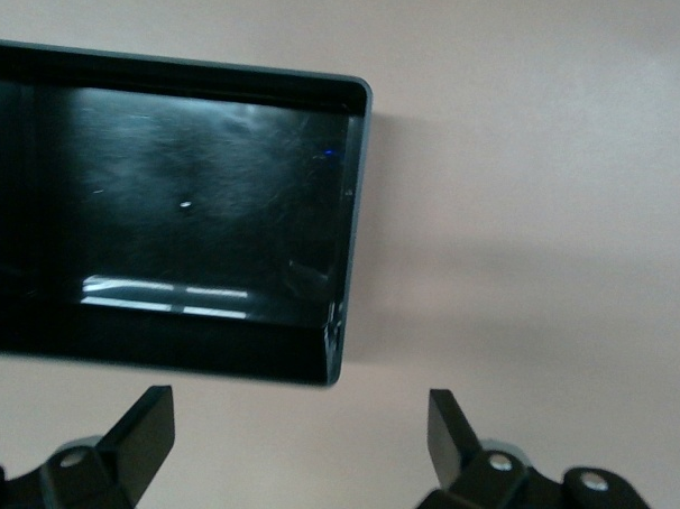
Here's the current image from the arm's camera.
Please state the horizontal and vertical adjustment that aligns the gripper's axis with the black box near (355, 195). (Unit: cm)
Adjust 2.9cm to the right and 7.5cm up.
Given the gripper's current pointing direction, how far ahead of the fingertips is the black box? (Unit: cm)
Around 18.1cm to go.
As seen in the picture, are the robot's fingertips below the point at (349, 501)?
No.
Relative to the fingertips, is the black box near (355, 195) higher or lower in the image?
The black box near (355, 195) is higher in the image.
